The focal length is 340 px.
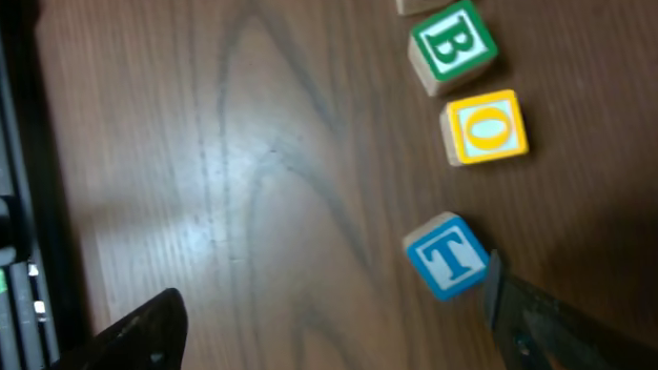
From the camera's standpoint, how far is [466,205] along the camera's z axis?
18.4cm

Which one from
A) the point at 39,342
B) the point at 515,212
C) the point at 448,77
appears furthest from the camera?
the point at 39,342

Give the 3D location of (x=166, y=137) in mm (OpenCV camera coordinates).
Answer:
(-107, -31, 222)

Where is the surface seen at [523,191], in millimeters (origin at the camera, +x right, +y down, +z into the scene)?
(102, 4, 178)

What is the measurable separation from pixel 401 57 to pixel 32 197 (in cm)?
25.4

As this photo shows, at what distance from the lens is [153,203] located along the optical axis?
22.4cm

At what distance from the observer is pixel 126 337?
0.225 feet

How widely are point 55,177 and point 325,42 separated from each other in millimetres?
213

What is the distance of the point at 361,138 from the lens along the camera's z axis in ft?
0.644

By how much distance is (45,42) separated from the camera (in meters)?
0.243

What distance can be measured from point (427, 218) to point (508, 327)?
0.105m

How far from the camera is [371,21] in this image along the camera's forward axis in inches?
7.70

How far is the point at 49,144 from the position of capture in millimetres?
241

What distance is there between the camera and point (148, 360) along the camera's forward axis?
3.14 inches

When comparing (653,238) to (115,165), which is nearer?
(653,238)

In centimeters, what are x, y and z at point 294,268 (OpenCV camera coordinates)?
(-2.0, 5.0, 20.3)

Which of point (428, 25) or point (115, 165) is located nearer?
point (428, 25)

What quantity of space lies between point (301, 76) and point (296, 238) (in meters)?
0.097

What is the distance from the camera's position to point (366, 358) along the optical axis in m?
0.194

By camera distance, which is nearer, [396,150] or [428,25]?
[428,25]

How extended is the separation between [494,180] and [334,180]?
86 mm

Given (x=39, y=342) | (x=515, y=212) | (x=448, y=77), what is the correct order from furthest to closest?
(x=39, y=342), (x=515, y=212), (x=448, y=77)

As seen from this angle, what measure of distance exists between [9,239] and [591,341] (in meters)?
0.296
